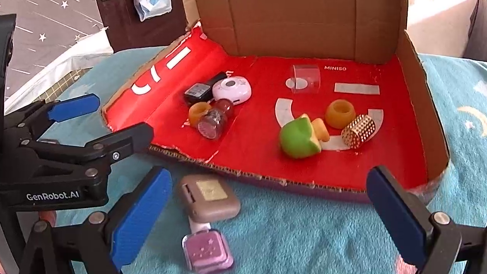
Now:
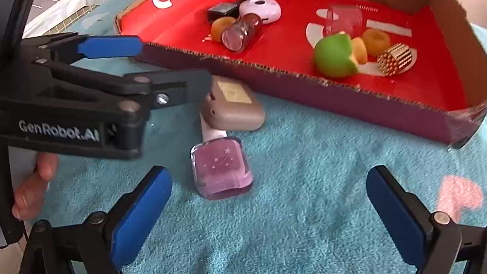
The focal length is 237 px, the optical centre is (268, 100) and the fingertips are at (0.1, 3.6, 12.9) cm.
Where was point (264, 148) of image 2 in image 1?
[241, 233]
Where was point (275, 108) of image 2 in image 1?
[249, 196]
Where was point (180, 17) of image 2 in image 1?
[159, 102]
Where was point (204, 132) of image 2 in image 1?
[191, 225]
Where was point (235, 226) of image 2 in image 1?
out of view
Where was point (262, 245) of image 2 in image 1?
out of view
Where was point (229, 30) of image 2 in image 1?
[203, 121]
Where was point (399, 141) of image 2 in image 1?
[360, 214]
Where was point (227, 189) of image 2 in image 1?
[214, 269]
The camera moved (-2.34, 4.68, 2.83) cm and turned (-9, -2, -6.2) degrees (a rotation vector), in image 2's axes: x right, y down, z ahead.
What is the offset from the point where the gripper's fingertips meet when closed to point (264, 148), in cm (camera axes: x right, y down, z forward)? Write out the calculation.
In image 1: (241, 233)
Lens distortion: too large to triangulate
Depth by eye ≈ 16.7 cm
Right of the camera = (x - centre x) · depth / focal length = (264 - 268) · 16.7 / 237 = -0.3 cm
Down from the camera = (y - centre y) · depth / focal length = (148 - 100) · 16.7 / 237 = 3.4 cm
Offset = (right, down, depth) - fingertips = (-0.3, 3.4, 16.7) - (0.1, 3.6, 12.9) = (-0.4, -0.2, 3.8) cm
Between the fingers? no
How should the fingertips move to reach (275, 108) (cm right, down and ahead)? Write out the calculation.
In image 1: (249, 196)
Lens distortion: too large to triangulate
Depth by eye ≈ 19.2 cm
Right of the camera = (x - centre x) · depth / focal length = (275 - 268) · 19.2 / 237 = 0.6 cm
Down from the camera = (y - centre y) · depth / focal length = (108 - 100) · 19.2 / 237 = 0.6 cm
Offset = (right, down, depth) - fingertips = (0.6, 0.6, 19.2) - (0.1, 3.6, 12.9) = (0.5, -3.0, 6.3) cm
Between the fingers? no
